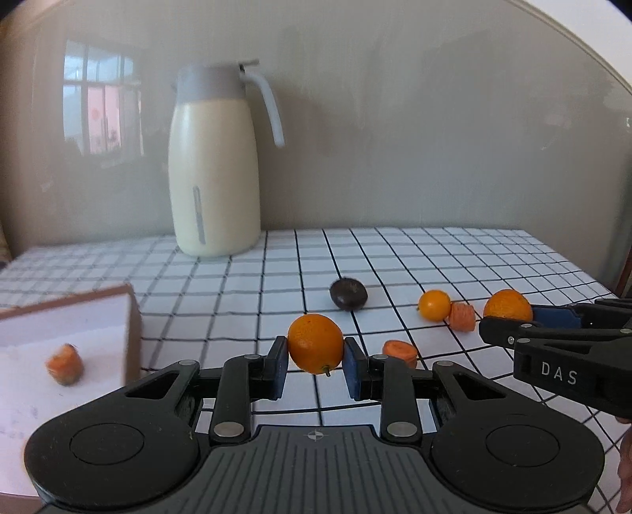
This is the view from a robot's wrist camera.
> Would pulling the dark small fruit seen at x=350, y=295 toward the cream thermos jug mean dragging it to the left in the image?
yes
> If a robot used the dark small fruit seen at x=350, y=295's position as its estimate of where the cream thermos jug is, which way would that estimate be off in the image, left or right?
right
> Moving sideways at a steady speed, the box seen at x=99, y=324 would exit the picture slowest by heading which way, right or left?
right
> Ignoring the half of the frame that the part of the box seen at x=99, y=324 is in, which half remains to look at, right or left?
right
